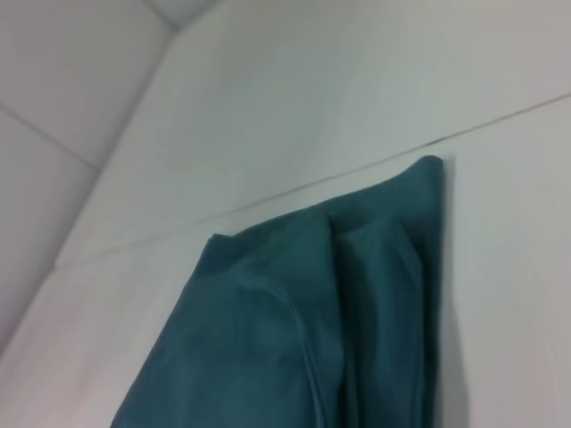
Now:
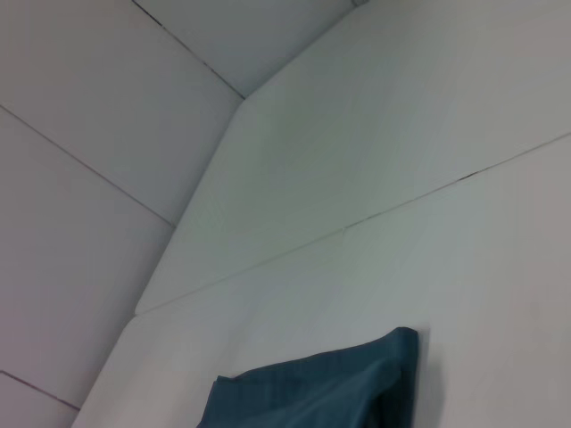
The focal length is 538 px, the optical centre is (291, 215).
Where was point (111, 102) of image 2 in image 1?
[24, 23]
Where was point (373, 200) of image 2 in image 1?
[327, 160]
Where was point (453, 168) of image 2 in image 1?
[420, 130]
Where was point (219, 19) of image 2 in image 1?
out of view
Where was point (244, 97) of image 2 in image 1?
[178, 29]
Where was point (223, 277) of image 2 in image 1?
[156, 234]
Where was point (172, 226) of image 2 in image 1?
[97, 171]
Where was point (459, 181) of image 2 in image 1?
[426, 147]
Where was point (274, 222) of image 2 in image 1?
[214, 175]
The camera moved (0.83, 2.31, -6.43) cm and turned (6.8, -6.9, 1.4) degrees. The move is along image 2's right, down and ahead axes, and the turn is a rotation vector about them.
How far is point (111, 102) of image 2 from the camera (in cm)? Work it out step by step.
In image 1: (24, 23)
Lens distortion: small
Without the rotation = (24, 23) rotated by (-6.8, 6.9, -1.4) degrees = (104, 105)
Parallax in x = 104 - 111 = -7 px, too small to triangulate
Depth by eye ≈ 112.4 cm
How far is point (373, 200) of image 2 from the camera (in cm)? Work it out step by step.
In image 1: (327, 160)
Lens distortion: small
Without the rotation = (327, 160) rotated by (-6.8, 6.9, -1.4) degrees = (392, 222)
Parallax in y = 222 - 200 = 22 px
Pixels from centre = 222 - 215 = 7 px
Depth = (focal length × move down - pixels from centre × move ahead) / parallax = (538 × 2.31 - 7 × (-6.43)) / 22 = (1242.78 - (-45.01)) / 22 = 1287.79 / 22 = 58.5 cm
